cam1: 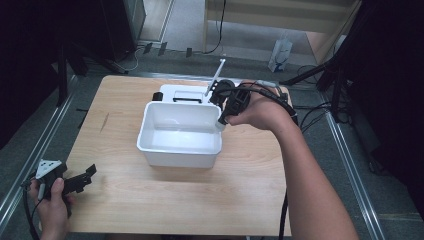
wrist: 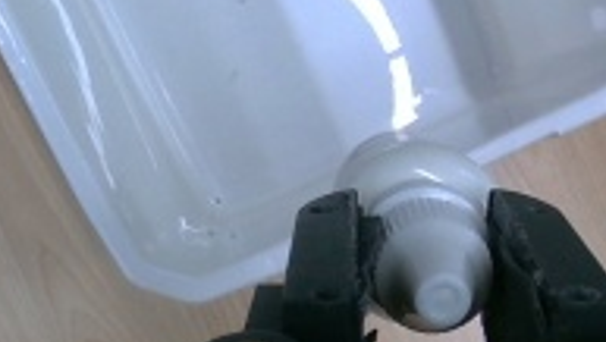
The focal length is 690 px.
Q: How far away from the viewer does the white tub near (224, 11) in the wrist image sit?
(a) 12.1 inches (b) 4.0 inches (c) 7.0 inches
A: (a)
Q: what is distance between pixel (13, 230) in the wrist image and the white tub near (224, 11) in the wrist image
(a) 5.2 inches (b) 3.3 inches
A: (a)
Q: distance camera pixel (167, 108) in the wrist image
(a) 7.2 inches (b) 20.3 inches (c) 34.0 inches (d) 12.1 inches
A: (d)
